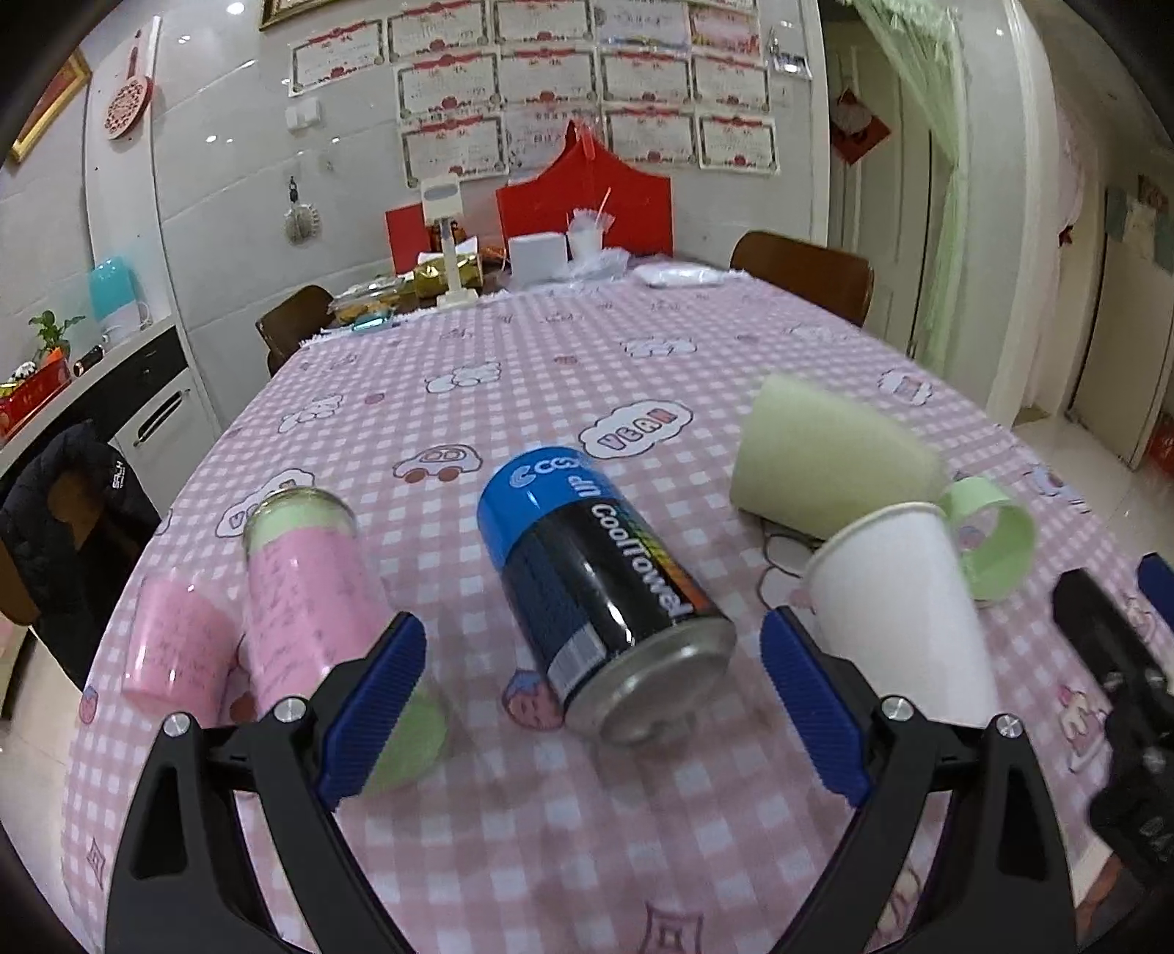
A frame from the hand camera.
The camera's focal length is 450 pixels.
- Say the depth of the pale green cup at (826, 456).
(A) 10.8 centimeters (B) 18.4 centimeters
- B
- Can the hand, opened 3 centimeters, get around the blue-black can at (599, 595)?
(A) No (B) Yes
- A
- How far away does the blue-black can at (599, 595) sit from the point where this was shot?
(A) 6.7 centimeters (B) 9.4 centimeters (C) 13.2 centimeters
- C
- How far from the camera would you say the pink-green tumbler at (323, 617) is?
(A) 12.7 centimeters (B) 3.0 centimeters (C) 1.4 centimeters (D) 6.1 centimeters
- A
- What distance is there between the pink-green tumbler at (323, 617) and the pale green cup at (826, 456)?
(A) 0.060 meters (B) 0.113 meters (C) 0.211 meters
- C
